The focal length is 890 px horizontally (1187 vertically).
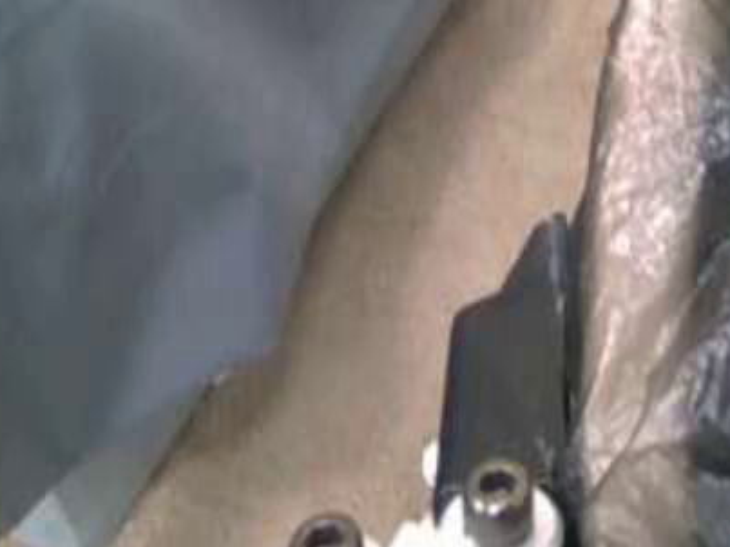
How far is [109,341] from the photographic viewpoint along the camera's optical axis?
387 millimetres

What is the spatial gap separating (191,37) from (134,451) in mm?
217

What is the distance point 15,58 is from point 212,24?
0.090 metres

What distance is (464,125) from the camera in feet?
2.276

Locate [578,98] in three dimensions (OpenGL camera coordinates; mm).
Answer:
(176, 108, -703)

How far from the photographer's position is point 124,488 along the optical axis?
0.524 metres

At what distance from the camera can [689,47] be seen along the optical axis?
117 millimetres

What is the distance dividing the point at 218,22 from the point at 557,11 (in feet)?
1.474

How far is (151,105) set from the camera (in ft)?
1.198

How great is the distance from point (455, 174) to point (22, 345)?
1.222 ft

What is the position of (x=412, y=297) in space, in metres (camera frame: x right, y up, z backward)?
(0.034, -0.012, -0.605)

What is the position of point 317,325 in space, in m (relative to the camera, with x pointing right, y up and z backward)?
(-0.028, -0.026, -0.602)

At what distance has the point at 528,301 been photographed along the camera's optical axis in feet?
0.417

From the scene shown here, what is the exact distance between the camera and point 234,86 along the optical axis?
1.310ft

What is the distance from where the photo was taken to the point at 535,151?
0.670 metres

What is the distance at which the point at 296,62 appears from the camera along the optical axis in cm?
44.7
